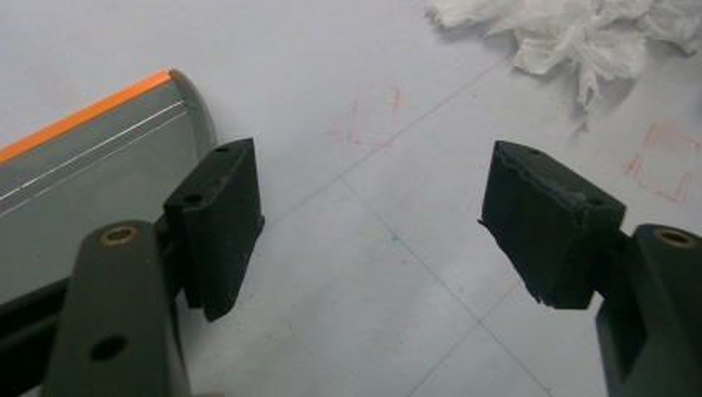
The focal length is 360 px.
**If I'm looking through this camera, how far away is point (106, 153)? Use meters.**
approx. 0.187 meters

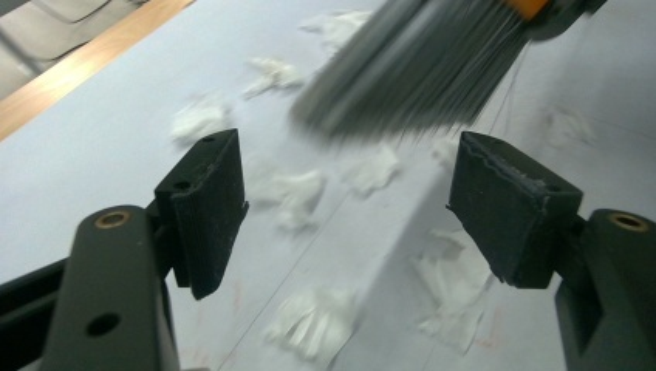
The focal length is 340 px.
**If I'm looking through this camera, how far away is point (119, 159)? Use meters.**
approx. 0.275 meters

